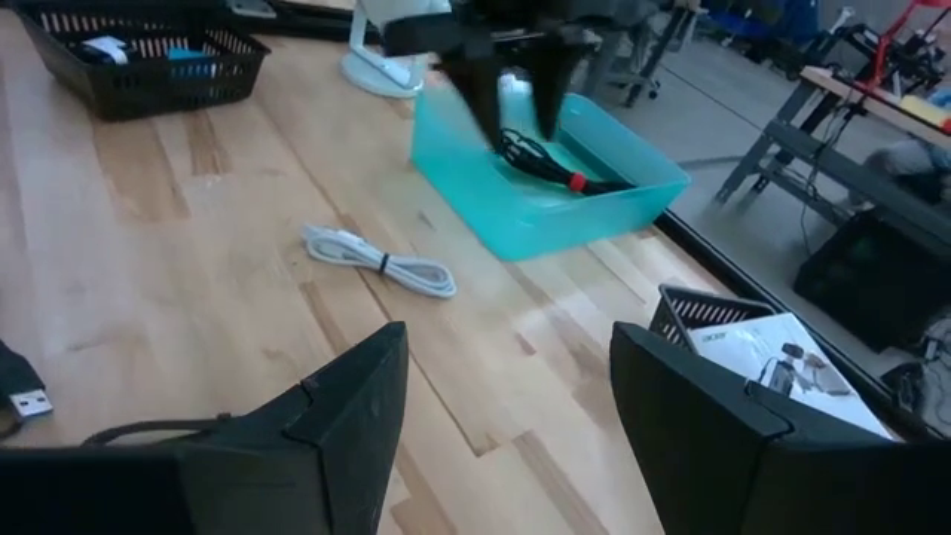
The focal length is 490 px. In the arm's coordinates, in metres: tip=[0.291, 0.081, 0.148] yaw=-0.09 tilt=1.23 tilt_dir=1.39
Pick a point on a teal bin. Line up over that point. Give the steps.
Teal bin: at (526, 216)
Going straight down, the gripper lands: below the image
Offset right in the image ≈ 0.065 m
Offset up in the image ≈ 0.241 m
Image right, in the arm's axes = (cos(yaw), sin(yaw)) = (cos(-0.09), sin(-0.09)) = (0.996, -0.090)
Image up, in the arm's axes = (-sin(yaw), cos(yaw)) = (0.090, 0.996)
Move = offset right * image right + offset up * image up = 0.065 * (0.996, -0.090) + 0.241 * (0.090, 0.996) = (0.086, 0.234) m
New position = tip + move = (0.291, 0.081) + (0.086, 0.234) = (0.377, 0.315) m
Length of the move = sqrt(0.086^2 + 0.234^2) = 0.249 m
Lined up before moving (within 0.02 m)? 0.249 >= 0.02, so no
